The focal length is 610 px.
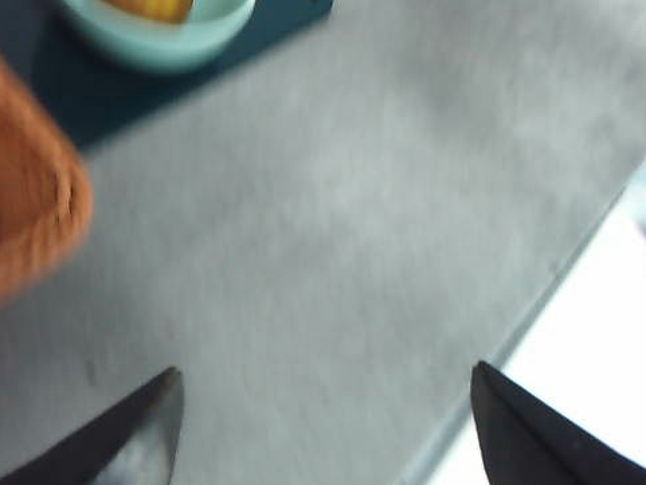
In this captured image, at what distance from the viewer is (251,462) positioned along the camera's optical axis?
31.1 centimetres

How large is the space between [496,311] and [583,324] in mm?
74

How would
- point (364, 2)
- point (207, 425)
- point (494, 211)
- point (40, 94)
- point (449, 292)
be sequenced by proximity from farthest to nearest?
point (364, 2), point (494, 211), point (449, 292), point (40, 94), point (207, 425)

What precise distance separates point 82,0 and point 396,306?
24.6cm

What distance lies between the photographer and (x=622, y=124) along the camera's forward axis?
555 mm

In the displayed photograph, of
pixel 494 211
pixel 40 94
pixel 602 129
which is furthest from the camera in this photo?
pixel 602 129

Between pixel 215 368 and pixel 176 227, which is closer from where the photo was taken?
pixel 215 368

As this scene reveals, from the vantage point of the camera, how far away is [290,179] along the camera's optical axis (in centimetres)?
38.8

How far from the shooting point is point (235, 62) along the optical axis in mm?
404

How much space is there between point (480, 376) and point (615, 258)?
16.13 inches

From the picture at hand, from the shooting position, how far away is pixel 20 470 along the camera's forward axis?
0.084 metres

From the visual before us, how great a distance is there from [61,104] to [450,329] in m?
0.269

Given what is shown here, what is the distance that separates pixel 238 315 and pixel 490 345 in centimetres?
16.9

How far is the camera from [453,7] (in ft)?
1.723

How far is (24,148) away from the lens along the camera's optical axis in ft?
0.888

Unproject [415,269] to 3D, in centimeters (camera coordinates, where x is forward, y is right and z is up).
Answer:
(39.8, 6.1, -1.8)

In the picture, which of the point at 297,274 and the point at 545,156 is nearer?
the point at 297,274

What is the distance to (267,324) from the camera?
0.343m

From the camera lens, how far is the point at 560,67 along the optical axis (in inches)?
21.72

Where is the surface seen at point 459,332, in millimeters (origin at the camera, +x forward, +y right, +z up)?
(392, 88, -58)

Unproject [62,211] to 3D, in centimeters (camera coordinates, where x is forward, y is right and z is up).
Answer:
(25.8, -10.9, 1.3)

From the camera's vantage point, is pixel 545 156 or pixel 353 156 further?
pixel 545 156

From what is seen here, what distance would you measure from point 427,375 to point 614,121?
1.083 ft
